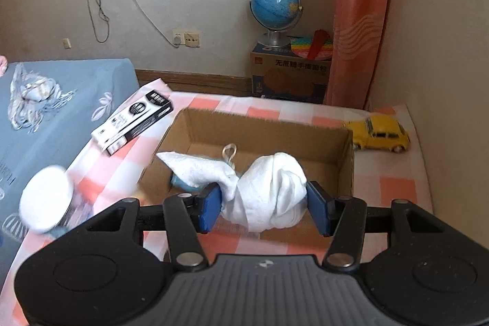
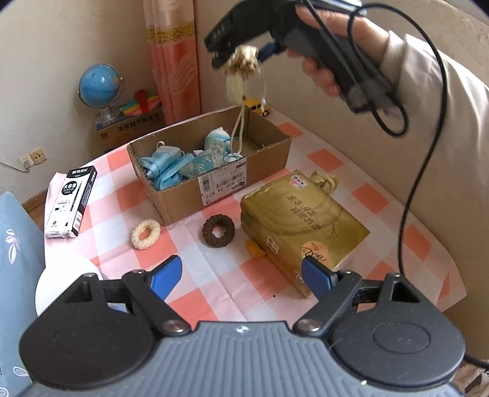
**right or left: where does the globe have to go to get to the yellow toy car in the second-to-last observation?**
right

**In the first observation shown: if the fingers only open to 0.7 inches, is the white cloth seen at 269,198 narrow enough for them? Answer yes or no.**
No

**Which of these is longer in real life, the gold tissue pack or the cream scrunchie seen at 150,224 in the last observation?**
gold tissue pack

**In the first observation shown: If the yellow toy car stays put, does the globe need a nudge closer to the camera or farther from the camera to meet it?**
closer

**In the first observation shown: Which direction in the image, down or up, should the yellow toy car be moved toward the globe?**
up

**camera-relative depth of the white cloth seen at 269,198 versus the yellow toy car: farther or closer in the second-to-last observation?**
closer

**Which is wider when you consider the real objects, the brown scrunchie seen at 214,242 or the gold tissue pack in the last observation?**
gold tissue pack

